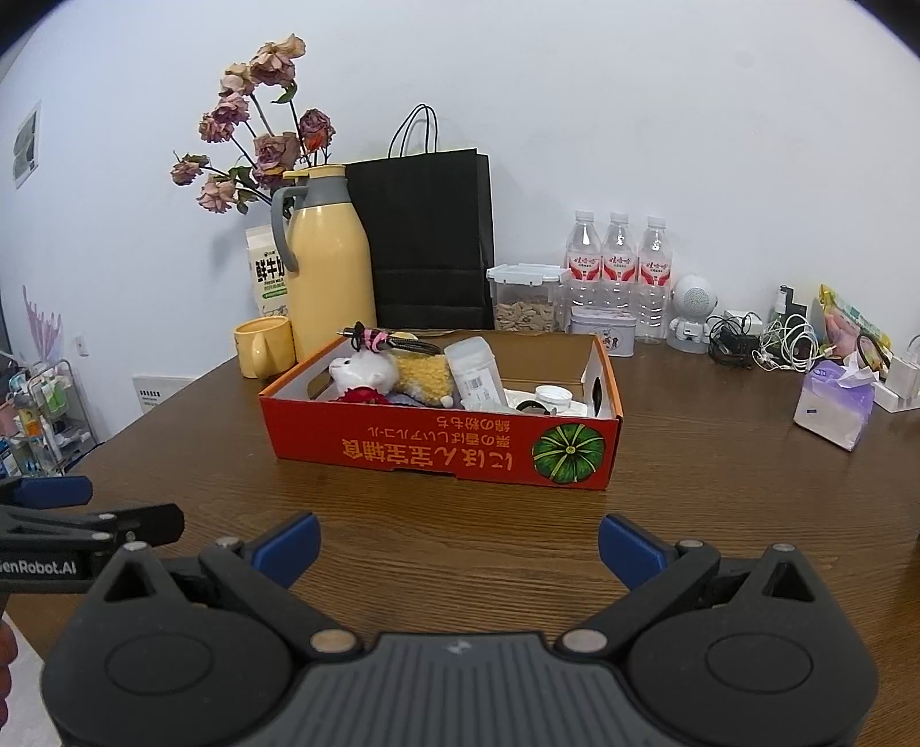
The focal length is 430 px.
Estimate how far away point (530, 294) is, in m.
0.633
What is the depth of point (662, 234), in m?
0.629
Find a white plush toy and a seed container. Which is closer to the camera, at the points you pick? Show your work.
White plush toy: pixel (365, 368), depth: about 40.7 cm
Seed container: pixel (526, 296), depth: about 63.7 cm
Depths: 40.7 < 63.7
Answer: white plush toy
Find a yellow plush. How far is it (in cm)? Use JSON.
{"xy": [423, 371], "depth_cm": 44.1}
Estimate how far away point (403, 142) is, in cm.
67.9
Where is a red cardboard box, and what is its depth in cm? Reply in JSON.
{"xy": [437, 449], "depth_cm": 35.7}
